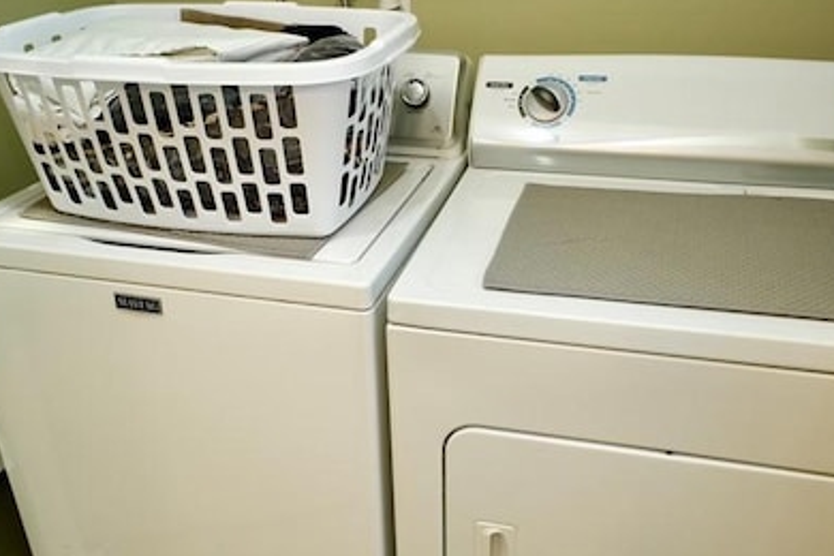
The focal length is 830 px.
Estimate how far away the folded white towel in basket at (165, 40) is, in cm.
117.2
